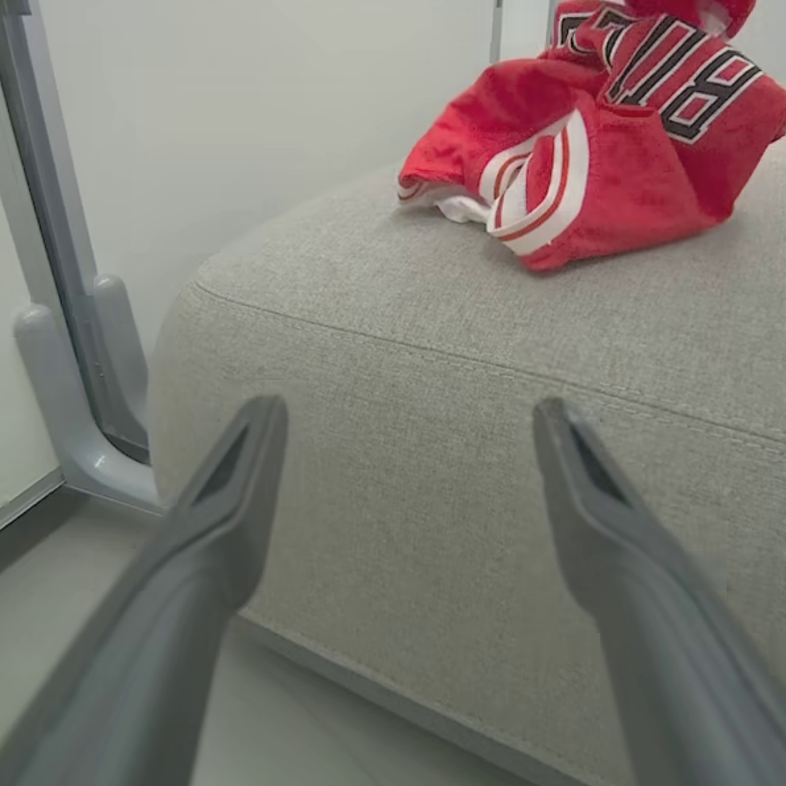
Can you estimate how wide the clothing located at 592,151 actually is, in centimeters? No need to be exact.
16 centimeters
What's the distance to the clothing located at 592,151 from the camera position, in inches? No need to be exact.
13 inches
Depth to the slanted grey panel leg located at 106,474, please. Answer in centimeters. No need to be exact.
64 centimeters
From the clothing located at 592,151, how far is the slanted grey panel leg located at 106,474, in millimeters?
556 millimeters
